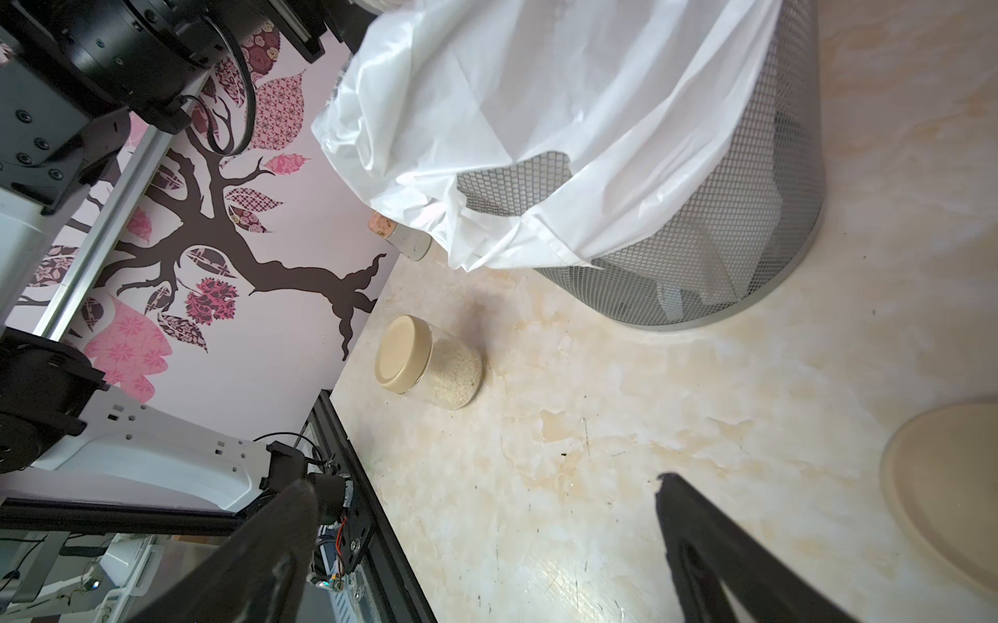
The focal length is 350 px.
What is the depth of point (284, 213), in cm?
70.9
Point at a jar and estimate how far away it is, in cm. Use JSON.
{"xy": [428, 366], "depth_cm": 38.6}
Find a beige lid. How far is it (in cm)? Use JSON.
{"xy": [407, 340], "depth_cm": 39.1}
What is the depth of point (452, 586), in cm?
35.8
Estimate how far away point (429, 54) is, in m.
0.11
